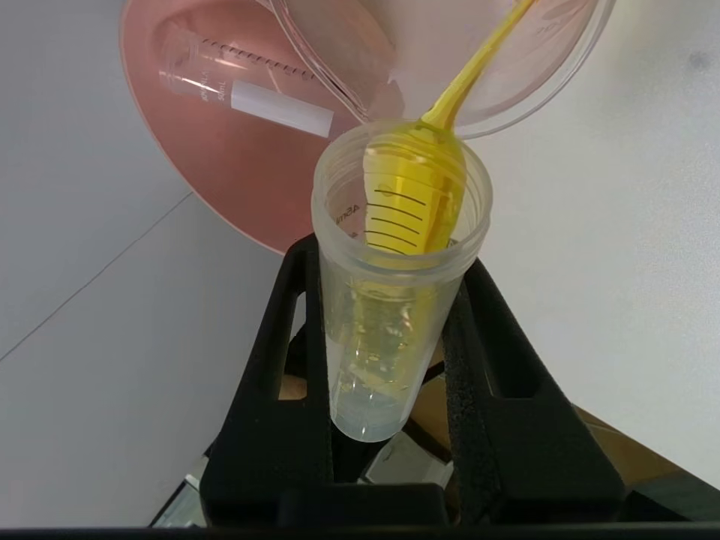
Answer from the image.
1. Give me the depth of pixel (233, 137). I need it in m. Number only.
0.285
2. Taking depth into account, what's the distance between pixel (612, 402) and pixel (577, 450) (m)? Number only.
0.313
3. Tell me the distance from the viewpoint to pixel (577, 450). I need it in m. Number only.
0.070
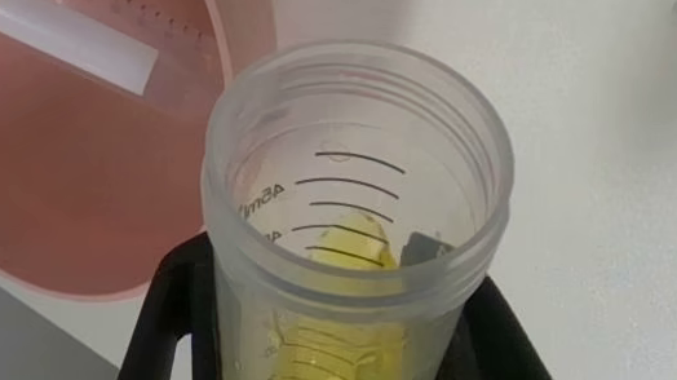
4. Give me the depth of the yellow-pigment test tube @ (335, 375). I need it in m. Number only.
0.099
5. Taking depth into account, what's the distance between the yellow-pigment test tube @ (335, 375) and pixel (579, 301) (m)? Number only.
0.192
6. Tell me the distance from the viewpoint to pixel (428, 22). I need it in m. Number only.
0.260
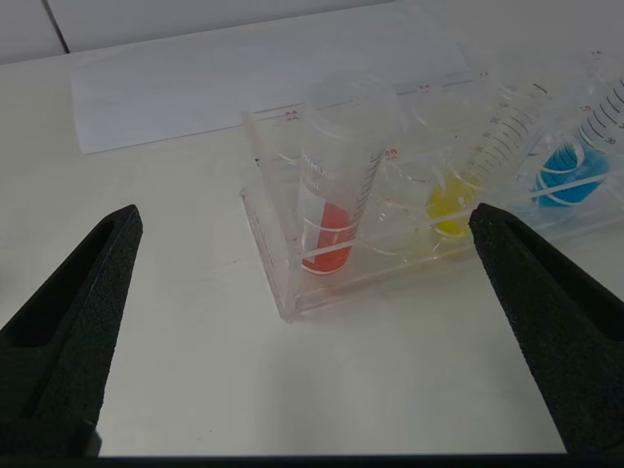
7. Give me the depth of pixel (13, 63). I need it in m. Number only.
0.306
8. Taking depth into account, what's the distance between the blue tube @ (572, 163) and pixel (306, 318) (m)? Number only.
0.157
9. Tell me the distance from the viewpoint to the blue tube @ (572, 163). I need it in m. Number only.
0.221
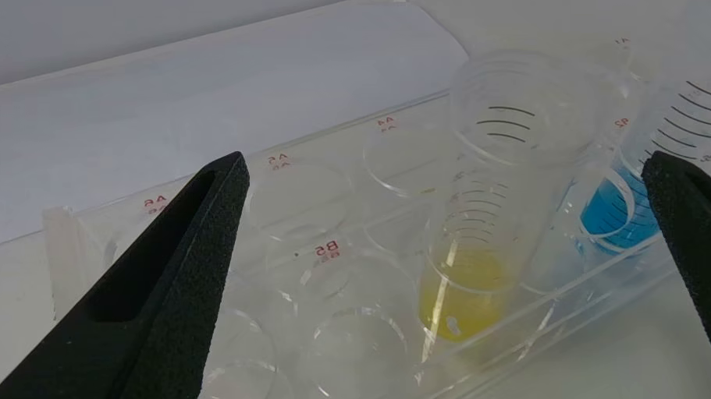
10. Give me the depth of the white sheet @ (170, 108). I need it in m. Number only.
0.274
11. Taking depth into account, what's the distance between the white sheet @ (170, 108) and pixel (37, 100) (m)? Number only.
0.069
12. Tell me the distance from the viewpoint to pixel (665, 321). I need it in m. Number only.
0.196
